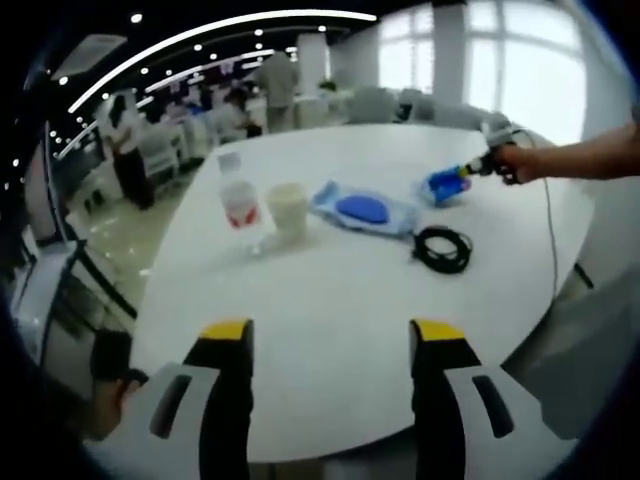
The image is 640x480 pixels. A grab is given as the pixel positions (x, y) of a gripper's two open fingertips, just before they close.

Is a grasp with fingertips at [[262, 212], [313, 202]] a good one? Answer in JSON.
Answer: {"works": true}

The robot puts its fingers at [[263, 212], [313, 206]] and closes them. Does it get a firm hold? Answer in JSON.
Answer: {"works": true}

